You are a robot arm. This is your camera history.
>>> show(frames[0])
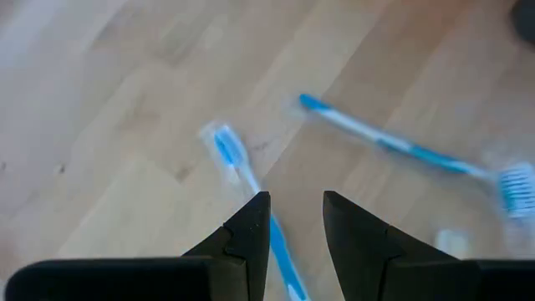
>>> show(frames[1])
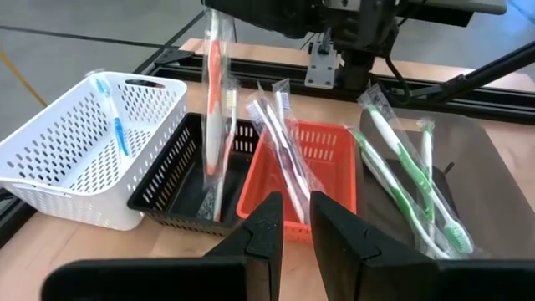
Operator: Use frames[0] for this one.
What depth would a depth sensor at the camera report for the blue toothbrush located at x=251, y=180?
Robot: 190 millimetres
